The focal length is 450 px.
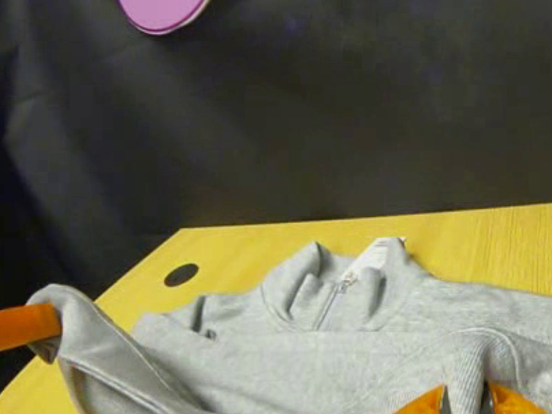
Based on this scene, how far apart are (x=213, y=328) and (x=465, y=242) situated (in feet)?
0.943

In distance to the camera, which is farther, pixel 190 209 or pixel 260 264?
pixel 190 209

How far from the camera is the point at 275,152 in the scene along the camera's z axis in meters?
0.576

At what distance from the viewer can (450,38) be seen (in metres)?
0.387

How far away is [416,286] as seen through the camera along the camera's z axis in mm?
360

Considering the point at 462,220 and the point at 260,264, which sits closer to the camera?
the point at 462,220

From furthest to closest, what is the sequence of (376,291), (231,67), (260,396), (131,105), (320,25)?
(131,105)
(231,67)
(320,25)
(376,291)
(260,396)

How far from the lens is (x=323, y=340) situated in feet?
1.131

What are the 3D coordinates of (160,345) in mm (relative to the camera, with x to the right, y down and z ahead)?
(-130, 151, 417)

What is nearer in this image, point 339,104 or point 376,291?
point 376,291

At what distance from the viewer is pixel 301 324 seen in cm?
38.4

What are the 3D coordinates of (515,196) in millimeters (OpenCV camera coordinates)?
(270, -14, 445)

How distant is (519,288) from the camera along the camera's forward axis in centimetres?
33.2

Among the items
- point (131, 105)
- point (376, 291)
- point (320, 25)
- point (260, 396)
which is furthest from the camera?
point (131, 105)

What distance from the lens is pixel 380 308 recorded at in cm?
36.1

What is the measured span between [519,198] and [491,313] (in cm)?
21.7

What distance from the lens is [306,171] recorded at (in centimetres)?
56.9

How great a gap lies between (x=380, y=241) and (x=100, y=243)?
0.642m

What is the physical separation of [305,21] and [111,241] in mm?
630

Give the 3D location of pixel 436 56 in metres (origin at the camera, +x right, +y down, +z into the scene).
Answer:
(0.154, -0.177, 0.405)

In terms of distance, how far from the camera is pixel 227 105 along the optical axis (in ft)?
1.874

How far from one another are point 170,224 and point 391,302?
50.5cm

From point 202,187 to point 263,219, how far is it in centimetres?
11.2
